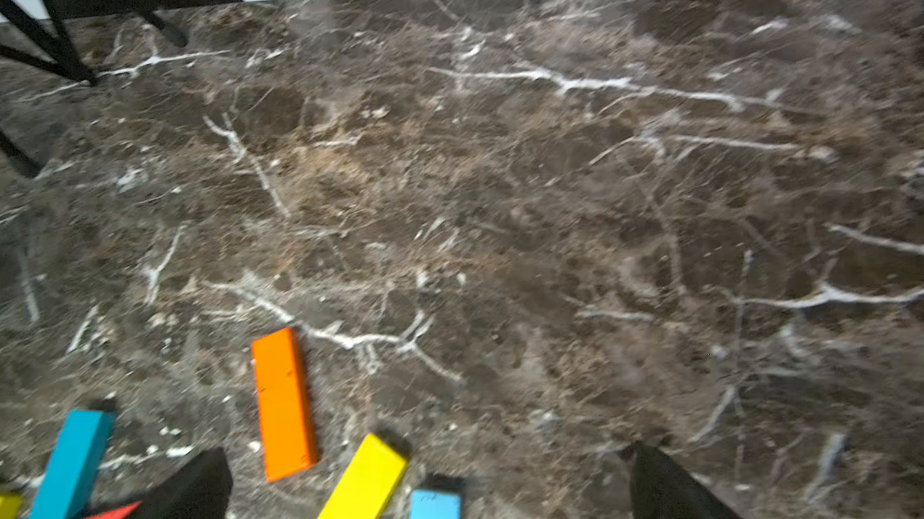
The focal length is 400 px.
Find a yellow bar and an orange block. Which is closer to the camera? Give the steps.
Yellow bar: at (350, 514), depth: about 23.7 cm
Orange block: at (279, 371), depth: about 28.0 cm
Comparison: 23.7 < 28.0
Closer: yellow bar
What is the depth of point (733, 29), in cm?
34.9
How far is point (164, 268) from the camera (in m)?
0.35
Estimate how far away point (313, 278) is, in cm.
32.1
